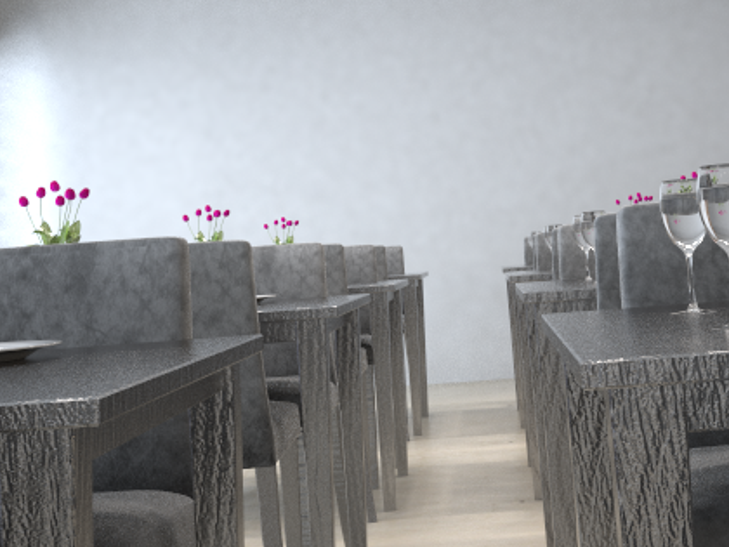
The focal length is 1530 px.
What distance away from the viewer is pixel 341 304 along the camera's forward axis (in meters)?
2.86

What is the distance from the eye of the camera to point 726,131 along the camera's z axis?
28.1ft

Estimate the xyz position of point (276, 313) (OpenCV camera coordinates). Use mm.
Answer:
(-153, 67, 2794)

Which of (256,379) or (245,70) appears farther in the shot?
(245,70)

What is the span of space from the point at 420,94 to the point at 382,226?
0.77 meters

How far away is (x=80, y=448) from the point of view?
114cm

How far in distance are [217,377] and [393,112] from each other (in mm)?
6990

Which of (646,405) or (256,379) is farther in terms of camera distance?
(256,379)

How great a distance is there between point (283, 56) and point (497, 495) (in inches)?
181

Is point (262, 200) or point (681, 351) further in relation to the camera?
point (262, 200)

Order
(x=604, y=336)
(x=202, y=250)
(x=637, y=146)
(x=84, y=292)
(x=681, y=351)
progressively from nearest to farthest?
(x=681, y=351), (x=604, y=336), (x=84, y=292), (x=202, y=250), (x=637, y=146)

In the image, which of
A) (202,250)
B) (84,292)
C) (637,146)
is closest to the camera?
(84,292)

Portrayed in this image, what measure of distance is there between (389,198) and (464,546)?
4910mm

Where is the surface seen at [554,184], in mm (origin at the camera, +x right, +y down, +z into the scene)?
(1067, -490, 8631)

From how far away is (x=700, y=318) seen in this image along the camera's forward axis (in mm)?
1489

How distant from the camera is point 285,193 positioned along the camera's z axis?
344 inches

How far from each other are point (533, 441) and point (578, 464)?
275cm

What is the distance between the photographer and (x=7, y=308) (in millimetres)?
2044

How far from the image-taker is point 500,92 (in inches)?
341

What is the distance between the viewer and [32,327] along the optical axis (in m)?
2.03

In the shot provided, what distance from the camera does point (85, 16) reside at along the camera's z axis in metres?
8.83

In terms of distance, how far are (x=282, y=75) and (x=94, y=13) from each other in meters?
1.13

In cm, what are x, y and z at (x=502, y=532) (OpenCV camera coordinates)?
(36, 65, 406)
